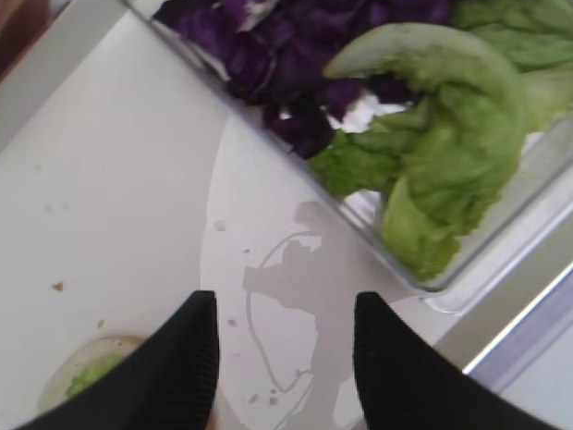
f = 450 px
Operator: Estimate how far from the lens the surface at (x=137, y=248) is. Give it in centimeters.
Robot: 23.6
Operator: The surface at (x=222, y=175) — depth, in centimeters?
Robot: 23.1
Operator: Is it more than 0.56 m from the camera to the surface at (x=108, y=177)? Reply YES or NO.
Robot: NO.
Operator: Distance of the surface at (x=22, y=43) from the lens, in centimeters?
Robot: 23.3
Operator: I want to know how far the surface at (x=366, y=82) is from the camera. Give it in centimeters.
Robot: 20.8
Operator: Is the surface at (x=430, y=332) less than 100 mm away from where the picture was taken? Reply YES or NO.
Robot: NO.
